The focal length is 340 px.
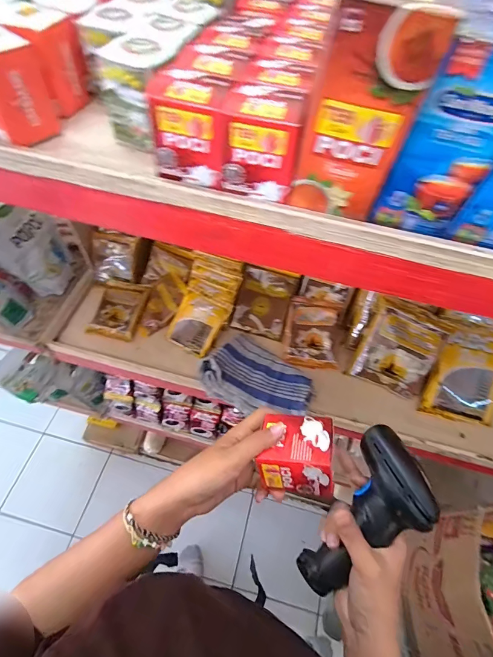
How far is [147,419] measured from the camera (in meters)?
0.946

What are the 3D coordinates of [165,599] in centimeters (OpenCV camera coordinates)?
(-6.1, 20.6, 25.9)

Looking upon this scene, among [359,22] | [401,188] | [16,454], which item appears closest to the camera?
[359,22]

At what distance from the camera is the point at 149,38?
0.298 meters

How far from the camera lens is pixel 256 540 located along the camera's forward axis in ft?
4.149

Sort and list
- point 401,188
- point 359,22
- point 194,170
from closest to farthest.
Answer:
1. point 359,22
2. point 401,188
3. point 194,170

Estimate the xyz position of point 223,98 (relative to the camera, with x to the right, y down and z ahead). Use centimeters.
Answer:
(-1.6, -16.4, 24.4)

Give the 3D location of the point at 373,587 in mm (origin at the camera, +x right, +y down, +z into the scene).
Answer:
(107, 220, 290)

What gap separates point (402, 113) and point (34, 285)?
0.707 meters

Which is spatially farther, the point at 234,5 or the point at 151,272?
the point at 151,272

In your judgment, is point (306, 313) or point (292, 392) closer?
point (292, 392)

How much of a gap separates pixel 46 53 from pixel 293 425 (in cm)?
40.9

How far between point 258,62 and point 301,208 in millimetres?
127

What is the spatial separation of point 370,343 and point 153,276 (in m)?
0.456

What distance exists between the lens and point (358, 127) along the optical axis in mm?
217

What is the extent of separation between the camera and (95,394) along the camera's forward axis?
3.060 ft

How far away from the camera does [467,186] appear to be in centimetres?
24.1

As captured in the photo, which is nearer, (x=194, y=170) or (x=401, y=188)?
(x=401, y=188)

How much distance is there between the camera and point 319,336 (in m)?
0.669

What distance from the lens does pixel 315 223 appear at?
0.953ft

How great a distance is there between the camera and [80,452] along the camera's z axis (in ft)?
4.684

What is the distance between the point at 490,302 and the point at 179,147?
0.294m

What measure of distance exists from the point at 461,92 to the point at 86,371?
92.4 cm
